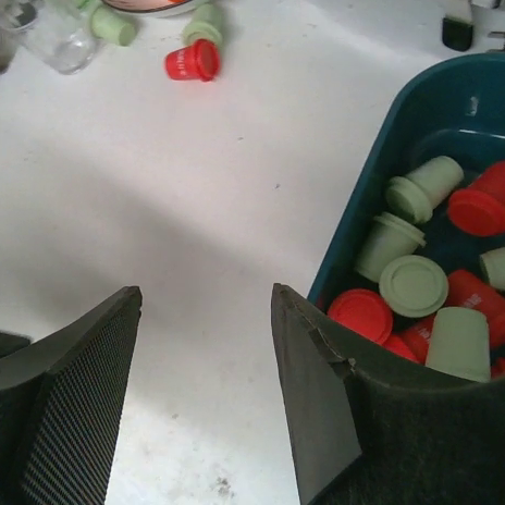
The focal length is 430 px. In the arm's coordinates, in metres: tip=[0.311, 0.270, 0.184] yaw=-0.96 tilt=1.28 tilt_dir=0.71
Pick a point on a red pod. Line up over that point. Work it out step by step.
Red pod: at (481, 206)
Going straight down, the gripper lands at: (281, 358)
Gap right in the image ≈ 0.134 m
Gap up in the image ≈ 0.078 m
Image right, in the arm's axes = (cos(yaw), sin(yaw)) = (cos(-0.96), sin(-0.96)) = (0.574, -0.819)
Image up, in the arm's axes = (-sin(yaw), cos(yaw)) = (0.819, 0.574)
Move = gap right * image right + gap up * image up = 0.134 * (0.574, -0.819) + 0.078 * (0.819, 0.574) = (0.141, -0.065) m
Target = tip + move = (0.311, 0.270) + (0.141, -0.065) = (0.452, 0.205) m
Distance to move = sqrt(0.141^2 + (-0.065)^2) = 0.155 m
Lined up before the move (within 0.02 m)? 0.155 >= 0.02, so no
